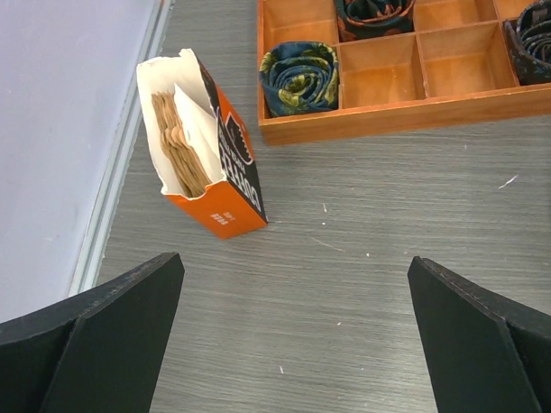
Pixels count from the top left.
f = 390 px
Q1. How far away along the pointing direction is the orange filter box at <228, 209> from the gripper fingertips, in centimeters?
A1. About 15 centimeters

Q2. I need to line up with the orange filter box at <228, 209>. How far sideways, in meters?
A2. 0.06 meters to the left

